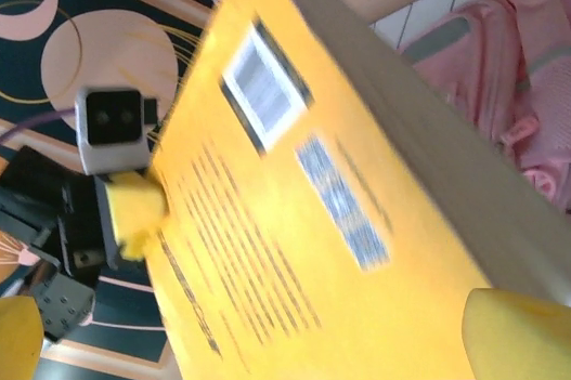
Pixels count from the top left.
### Tell me the sideways distance I'd have to cover to line up with the yellow book seen at <341, 212>. Answer in centimeters. Use signs: + is right.
3.2

### Tell me how much farther the gripper must advance to line up with the yellow book seen at <341, 212>. Answer in centimeters.
5.1

